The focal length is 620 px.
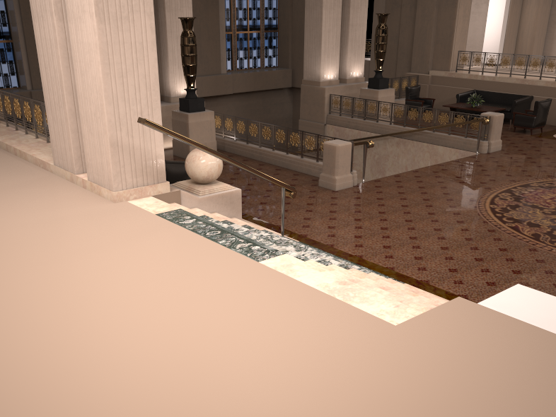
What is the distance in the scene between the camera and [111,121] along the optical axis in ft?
23.1

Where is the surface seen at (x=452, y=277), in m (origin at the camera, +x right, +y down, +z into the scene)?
(2.14, 0.85, 7.66)

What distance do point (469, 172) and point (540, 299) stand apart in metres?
7.75

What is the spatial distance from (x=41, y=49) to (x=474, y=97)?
1281 centimetres

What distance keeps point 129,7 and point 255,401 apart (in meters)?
4.91

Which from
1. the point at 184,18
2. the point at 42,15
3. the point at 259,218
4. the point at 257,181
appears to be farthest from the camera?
the point at 184,18

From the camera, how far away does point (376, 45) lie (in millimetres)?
17090

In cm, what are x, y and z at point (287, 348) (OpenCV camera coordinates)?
(6, 93, 407)

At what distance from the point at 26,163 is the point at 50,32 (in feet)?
7.39

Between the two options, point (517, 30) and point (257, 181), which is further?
point (517, 30)

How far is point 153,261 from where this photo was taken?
5549 mm

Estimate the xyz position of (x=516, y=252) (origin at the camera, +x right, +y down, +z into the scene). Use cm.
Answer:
(321, 60, 847)

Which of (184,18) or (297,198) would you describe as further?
(184,18)

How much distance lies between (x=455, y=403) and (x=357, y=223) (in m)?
6.19

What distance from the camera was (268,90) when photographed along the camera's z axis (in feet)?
84.4

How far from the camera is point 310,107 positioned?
59.7ft

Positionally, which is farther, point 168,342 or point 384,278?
point 384,278

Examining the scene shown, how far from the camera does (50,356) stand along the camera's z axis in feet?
13.0

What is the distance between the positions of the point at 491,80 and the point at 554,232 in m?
10.8

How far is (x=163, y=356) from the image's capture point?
156 inches

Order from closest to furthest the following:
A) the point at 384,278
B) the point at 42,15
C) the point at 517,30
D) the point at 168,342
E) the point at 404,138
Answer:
1. the point at 168,342
2. the point at 384,278
3. the point at 42,15
4. the point at 404,138
5. the point at 517,30

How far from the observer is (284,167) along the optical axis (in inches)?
512

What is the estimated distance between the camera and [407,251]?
8.48 metres
